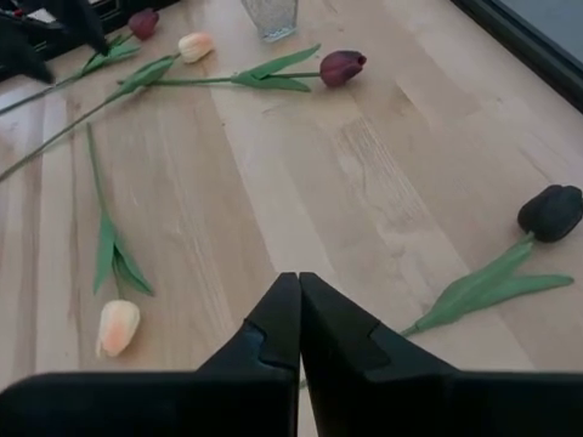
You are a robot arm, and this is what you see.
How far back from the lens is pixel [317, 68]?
0.453 m
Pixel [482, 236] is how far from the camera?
0.320 m
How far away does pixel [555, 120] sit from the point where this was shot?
0.360 m
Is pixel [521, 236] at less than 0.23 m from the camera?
No
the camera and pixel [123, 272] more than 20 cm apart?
Yes
